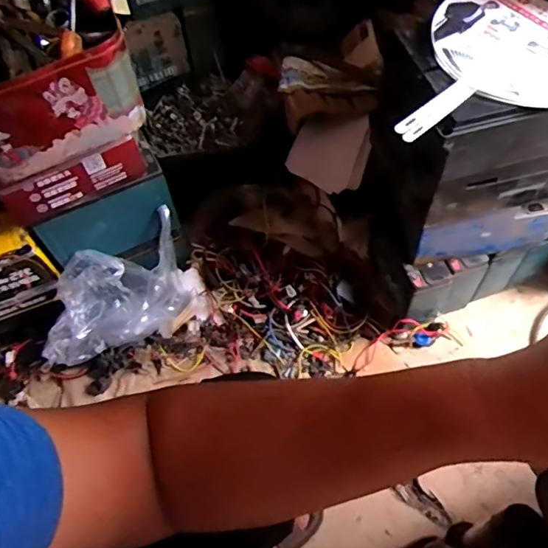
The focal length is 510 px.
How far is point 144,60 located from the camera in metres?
1.013

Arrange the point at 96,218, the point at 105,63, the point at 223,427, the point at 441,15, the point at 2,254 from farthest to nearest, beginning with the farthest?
the point at 96,218 → the point at 2,254 → the point at 441,15 → the point at 105,63 → the point at 223,427

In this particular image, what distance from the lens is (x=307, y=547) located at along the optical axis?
829 millimetres

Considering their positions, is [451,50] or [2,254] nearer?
[451,50]

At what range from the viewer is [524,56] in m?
0.632

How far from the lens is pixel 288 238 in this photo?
100.4 centimetres

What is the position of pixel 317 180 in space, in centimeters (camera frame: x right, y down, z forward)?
(8.1, -17.4, 94.7)

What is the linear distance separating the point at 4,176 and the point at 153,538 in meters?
0.498

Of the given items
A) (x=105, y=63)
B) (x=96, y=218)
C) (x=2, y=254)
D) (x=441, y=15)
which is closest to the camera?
(x=105, y=63)

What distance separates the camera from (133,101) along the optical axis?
2.133 feet

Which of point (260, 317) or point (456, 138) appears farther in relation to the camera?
point (260, 317)

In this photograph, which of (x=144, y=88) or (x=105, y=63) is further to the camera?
(x=144, y=88)

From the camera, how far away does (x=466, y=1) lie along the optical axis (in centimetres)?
67.6

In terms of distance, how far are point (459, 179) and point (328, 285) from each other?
0.351 metres

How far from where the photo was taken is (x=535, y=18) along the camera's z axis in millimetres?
667

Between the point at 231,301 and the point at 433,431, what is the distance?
0.778m

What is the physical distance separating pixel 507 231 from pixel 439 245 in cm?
11.2

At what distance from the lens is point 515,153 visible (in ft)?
2.168

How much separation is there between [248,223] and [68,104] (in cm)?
44.8

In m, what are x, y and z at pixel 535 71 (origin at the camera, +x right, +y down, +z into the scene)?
(0.318, -0.245, 0.618)

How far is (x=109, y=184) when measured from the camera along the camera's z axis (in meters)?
0.776

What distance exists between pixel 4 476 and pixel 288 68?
2.822ft

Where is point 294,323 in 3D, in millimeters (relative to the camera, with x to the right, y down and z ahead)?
(40, 96, 991)
